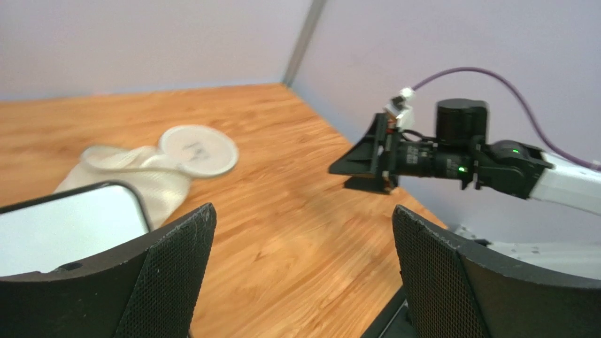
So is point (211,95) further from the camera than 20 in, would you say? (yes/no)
Yes.
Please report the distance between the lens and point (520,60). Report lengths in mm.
677 mm.
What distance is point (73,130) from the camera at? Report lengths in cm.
56 cm.
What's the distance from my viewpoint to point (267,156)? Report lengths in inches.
29 in.
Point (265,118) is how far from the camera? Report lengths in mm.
848 mm.
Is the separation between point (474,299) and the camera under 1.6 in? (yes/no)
No.
